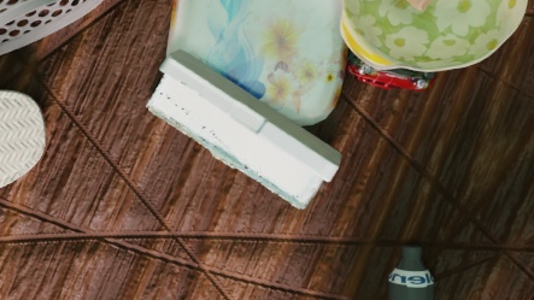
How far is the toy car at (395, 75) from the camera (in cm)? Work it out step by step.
Opposite edges: (346, 64), (429, 86)
Real span ~ 8.6 cm
Span in pixels = sqrt((429 - 346)**2 + (86 - 64)**2) = 86 px
Focal length ~ 1110 px
Distance from the camera = focal length * real span / span in pixels = 1110 * 8.6 / 86 = 111.0 cm
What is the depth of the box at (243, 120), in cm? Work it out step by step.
Opposite edges: (160, 67), (332, 179)
Real span ~ 20.4 cm
Span in pixels = sqrt((332 - 160)**2 + (179 - 67)**2) = 205 px
Distance from the camera = focal length * real span / span in pixels = 1110 * 20.4 / 205 = 110.5 cm
